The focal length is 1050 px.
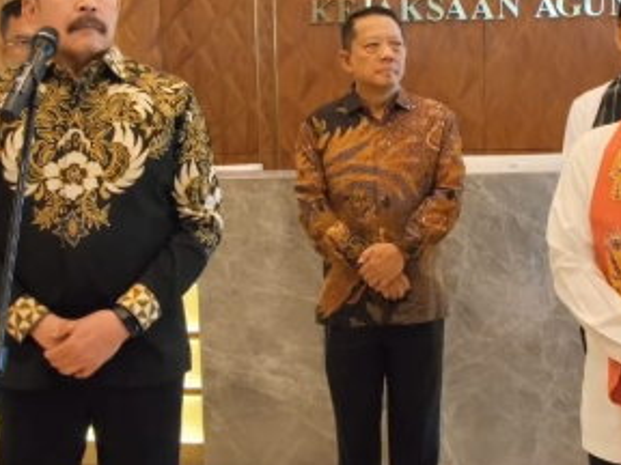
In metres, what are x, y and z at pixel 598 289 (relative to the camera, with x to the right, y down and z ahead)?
(0.54, 0.11, 1.92)

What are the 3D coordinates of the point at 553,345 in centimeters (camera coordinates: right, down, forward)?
(83, 38, 356)

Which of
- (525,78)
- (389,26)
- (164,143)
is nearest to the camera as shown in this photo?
(164,143)

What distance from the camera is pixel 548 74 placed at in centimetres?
592

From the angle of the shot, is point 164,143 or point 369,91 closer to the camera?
point 164,143

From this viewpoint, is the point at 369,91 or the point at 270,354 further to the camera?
the point at 270,354

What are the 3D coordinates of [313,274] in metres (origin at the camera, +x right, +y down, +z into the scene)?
(0.02, 0.14, 3.71)

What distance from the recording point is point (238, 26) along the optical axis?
6.26m

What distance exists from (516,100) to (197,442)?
2.98 metres

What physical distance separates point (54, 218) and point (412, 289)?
117 cm

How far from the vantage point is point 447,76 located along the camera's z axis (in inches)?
237

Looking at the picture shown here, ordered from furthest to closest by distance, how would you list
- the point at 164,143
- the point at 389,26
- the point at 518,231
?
the point at 518,231 → the point at 389,26 → the point at 164,143

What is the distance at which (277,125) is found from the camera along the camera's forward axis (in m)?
6.31

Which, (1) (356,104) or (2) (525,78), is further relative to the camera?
(2) (525,78)

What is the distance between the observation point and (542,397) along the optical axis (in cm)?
360

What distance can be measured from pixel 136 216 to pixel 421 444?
1.27 metres

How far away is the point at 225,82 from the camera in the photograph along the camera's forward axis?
20.7 feet

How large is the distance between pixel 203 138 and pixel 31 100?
644 mm

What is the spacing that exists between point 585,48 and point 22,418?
4511 mm

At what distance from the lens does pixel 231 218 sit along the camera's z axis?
374 centimetres

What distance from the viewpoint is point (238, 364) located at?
12.5ft

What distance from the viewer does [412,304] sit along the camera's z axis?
2927mm

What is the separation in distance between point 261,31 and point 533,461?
343 cm
